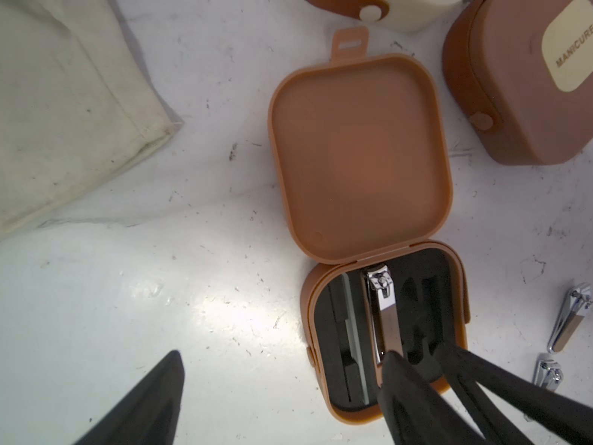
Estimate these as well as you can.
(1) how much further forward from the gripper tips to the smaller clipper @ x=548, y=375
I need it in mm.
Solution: 72
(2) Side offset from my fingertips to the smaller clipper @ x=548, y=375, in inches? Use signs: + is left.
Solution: -8.6
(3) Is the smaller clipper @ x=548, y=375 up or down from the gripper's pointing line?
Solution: down
